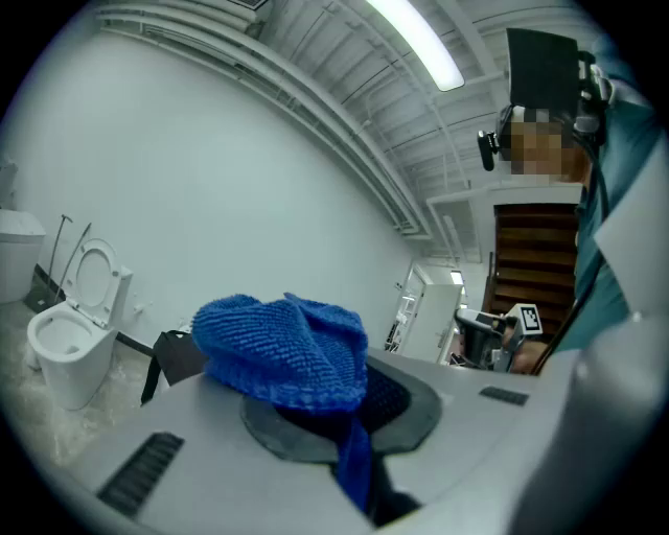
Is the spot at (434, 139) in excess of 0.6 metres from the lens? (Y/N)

Y.

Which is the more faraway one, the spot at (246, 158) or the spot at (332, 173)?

The spot at (332, 173).

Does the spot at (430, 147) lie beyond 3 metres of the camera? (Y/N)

N.

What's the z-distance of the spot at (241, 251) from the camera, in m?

~1.15 metres.

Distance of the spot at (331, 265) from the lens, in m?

~1.66 metres.

